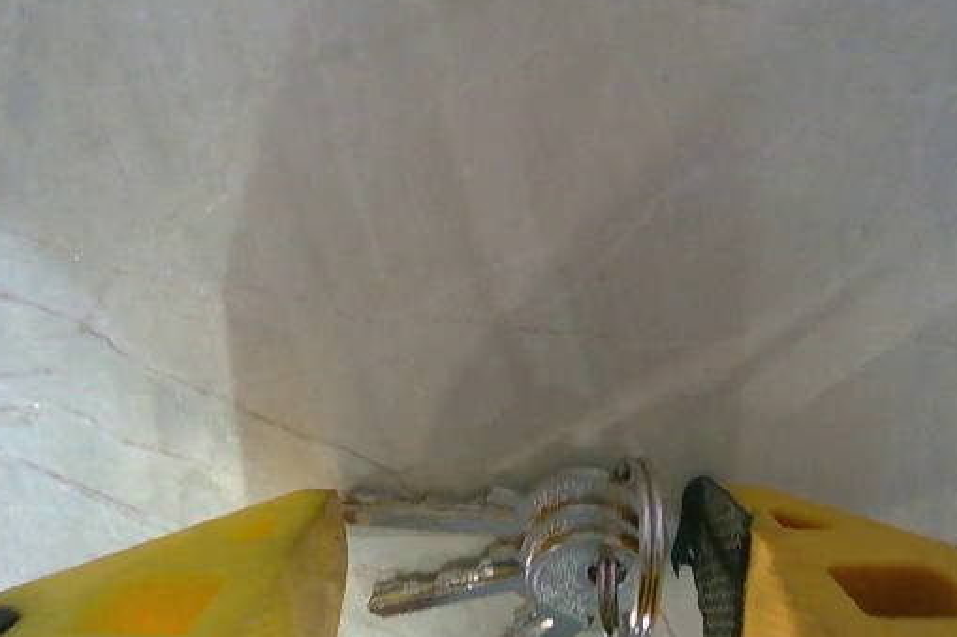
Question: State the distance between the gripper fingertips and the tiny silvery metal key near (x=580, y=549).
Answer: 0.8 centimetres from the fingertips.

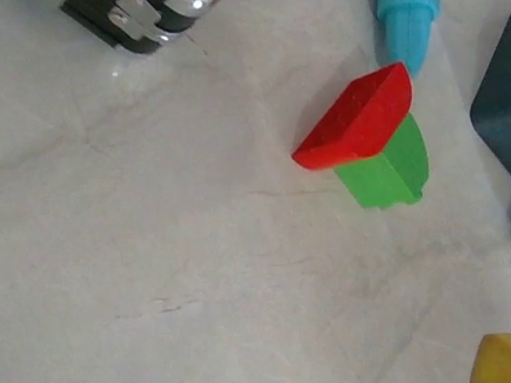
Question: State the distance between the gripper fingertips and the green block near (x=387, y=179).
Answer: 17.9 centimetres from the fingertips.

